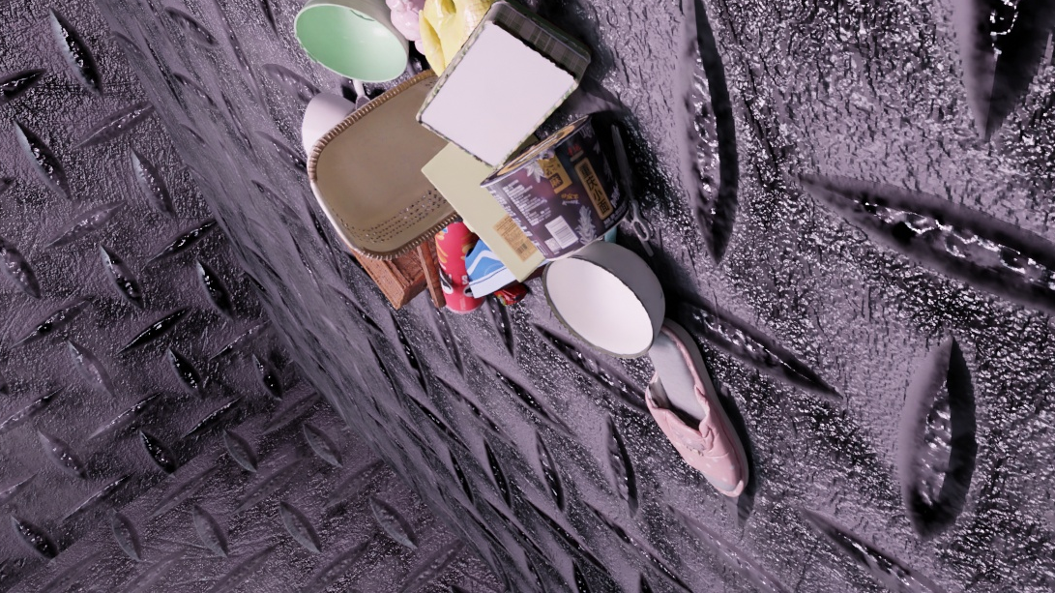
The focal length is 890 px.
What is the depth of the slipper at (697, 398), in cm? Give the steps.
Edges: (659, 331), (735, 498)
Physical size parallel to the image plane: about 22.7 cm
Size in the image = sqrt((735 - 659)^2 + (498 - 331)^2) = 183 px
Distance = focal length * physical size / size in the image = 890 * 22.7 / 183 = 110.4 cm
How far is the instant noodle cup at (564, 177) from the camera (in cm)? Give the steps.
Edges: (496, 200), (610, 121)
Physical size parallel to the image plane: about 14.7 cm
Size in the image = sqrt((610 - 496)^2 + (200 - 121)^2) = 139 px
Distance = focal length * physical size / size in the image = 890 * 14.7 / 139 = 94.1 cm
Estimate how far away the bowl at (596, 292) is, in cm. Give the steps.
Edges: (545, 297), (664, 297)
Physical size parallel to the image plane: about 13.9 cm
Size in the image = 664 - 545 = 119 px
Distance = focal length * physical size / size in the image = 890 * 13.9 / 119 = 104.0 cm
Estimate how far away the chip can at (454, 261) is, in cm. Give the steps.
Edges: (455, 221), (462, 314)
Physical size parallel to the image plane: about 14.5 cm
Size in the image = sqrt((462 - 455)^2 + (314 - 221)^2) = 93 px
Distance = focal length * physical size / size in the image = 890 * 14.5 / 93 = 138.8 cm
